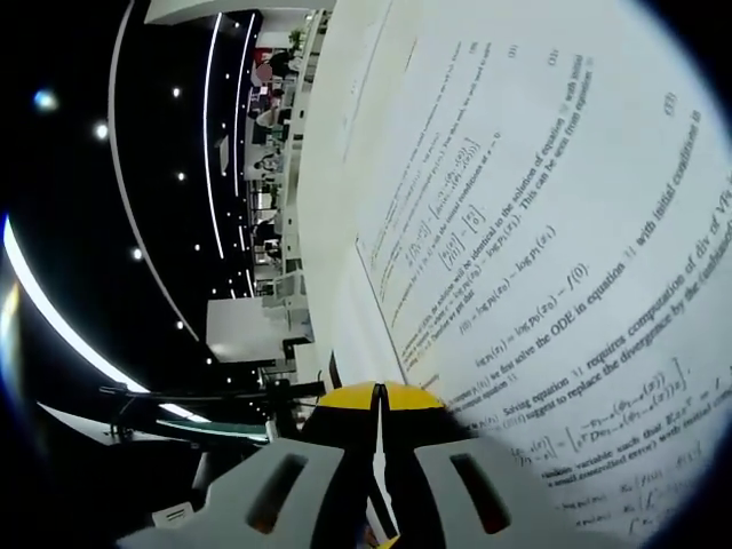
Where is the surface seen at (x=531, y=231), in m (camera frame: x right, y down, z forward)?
(0.045, -0.014, 0.059)

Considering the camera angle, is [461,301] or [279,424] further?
[279,424]

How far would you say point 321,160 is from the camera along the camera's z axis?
0.400 m

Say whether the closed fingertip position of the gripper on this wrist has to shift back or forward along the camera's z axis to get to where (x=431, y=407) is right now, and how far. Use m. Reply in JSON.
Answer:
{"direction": "back", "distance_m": 0.038}

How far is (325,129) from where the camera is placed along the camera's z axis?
0.366 metres

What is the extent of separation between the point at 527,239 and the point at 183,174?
15.699ft

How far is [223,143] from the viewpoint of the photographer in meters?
4.303

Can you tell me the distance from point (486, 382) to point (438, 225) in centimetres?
6.6

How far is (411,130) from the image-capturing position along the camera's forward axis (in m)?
0.112

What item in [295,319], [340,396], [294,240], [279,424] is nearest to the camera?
[340,396]

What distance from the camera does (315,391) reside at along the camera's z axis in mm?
536

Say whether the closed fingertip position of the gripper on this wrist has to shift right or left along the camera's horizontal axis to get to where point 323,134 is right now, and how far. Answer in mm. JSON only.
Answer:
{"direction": "left", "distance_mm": 102}

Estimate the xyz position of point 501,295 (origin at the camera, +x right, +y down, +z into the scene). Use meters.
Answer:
(0.040, 0.005, 0.069)

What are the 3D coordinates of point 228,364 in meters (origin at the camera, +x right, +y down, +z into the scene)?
(-3.244, 1.859, 4.367)

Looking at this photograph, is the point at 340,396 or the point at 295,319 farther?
the point at 295,319

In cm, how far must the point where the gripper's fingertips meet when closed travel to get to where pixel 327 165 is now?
34.4

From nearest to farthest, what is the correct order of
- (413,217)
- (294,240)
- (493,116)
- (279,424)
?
(493,116) < (413,217) < (279,424) < (294,240)

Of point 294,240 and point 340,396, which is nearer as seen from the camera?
point 340,396

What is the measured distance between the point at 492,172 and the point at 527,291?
41 mm

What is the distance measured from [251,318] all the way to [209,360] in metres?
1.345

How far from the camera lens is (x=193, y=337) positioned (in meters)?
3.421

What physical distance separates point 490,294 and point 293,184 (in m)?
2.683

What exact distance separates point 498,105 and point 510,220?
1.70 inches

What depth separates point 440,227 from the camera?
3.82 inches

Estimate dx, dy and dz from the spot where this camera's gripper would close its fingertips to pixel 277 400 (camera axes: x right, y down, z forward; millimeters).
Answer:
(-216, 200, 319)

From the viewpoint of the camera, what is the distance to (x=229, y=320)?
392.5 cm

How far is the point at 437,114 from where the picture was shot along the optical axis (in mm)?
90
